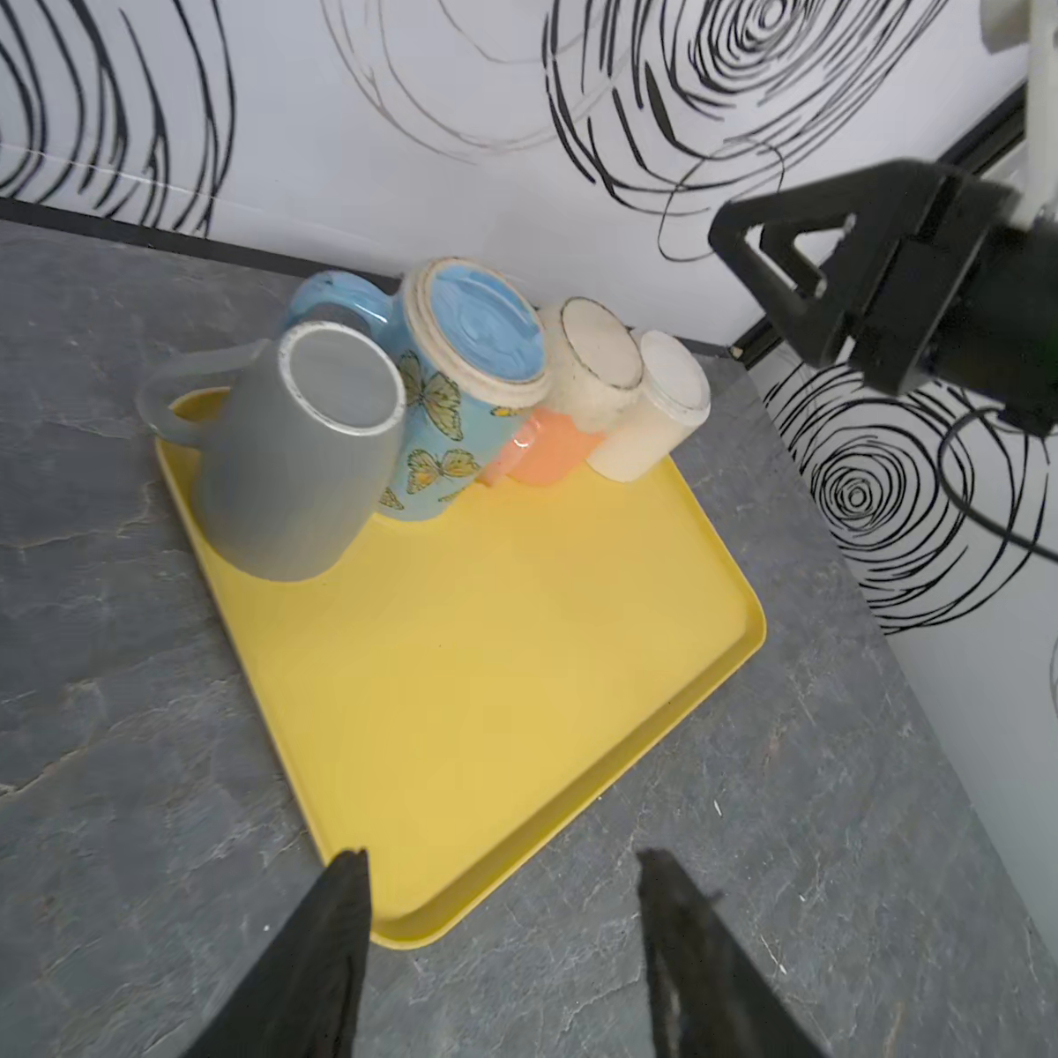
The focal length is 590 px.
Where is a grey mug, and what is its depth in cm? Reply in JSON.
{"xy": [296, 446], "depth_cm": 22.8}
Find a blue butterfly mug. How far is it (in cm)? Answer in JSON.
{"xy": [455, 328], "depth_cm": 26.8}
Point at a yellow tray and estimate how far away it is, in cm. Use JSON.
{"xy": [467, 677], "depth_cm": 32.8}
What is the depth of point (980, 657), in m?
0.595
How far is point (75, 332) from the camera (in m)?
0.297
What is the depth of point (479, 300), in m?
0.285
